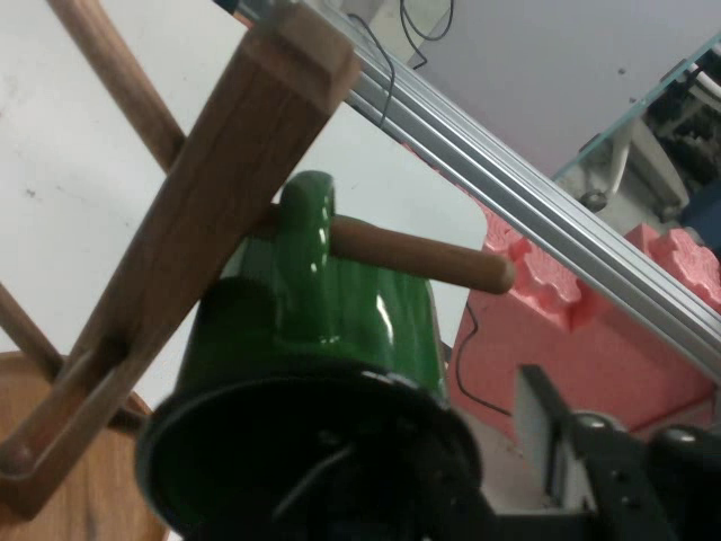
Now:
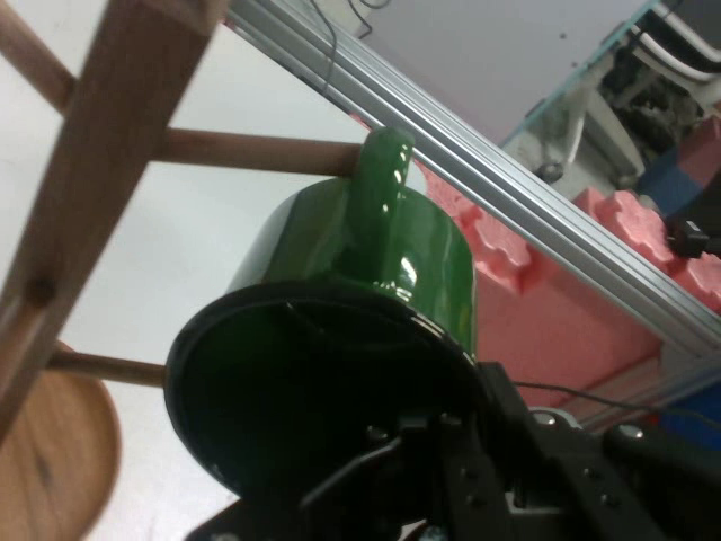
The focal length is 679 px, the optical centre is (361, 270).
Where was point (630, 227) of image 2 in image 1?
[686, 266]
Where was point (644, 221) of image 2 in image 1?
[700, 260]
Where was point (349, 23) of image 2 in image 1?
[402, 50]
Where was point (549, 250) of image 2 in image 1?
[602, 287]
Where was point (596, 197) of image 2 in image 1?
[650, 234]
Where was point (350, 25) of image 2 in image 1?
[403, 53]
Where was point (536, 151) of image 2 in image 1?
[579, 179]
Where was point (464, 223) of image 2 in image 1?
[513, 257]
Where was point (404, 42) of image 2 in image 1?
[459, 74]
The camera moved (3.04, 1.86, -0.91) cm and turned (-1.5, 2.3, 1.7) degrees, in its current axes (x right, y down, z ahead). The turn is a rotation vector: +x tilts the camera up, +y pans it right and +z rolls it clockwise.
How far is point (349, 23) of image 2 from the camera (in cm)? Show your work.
Match in image 1: (402, 50)
Lens distortion: small
Corrected for the turn = (402, 50) rotated by (1.5, -2.3, -1.7) degrees = (368, 30)
Disparity in x = 368 - 349 = 19 px
Pixels from centre = 368 - 361 = 7 px
Depth = (focal length * move right - pixels from centre * move ahead) / disparity = (679 * 3.04 - 7 * (-0.91)) / 19 = (2064.16 - (-6.37)) / 19 = 2070.53 / 19 = 109.0 cm
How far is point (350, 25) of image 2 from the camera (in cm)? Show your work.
Match in image 1: (403, 53)
Lens distortion: small
Corrected for the turn = (403, 53) rotated by (1.5, -2.3, -1.7) degrees = (369, 33)
Disparity in x = 369 - 350 = 19 px
Pixels from centre = 369 - 361 = 8 px
Depth = (focal length * move right - pixels from centre * move ahead) / disparity = (679 * 3.04 - 8 * (-0.91)) / 19 = (2064.16 - (-7.28)) / 19 = 2071.44 / 19 = 109.0 cm
